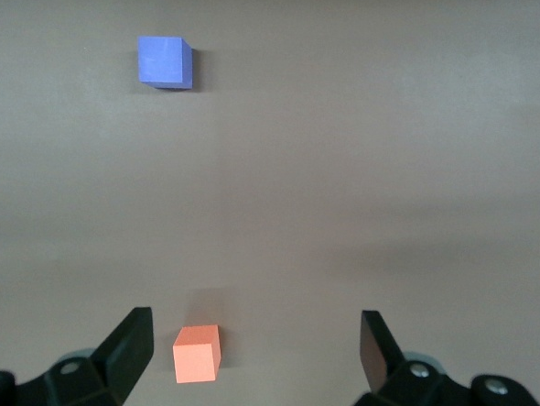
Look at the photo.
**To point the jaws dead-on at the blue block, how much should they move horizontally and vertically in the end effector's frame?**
The move is 15 cm left and 20 cm up.

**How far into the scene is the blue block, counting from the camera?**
48 cm, roughly.

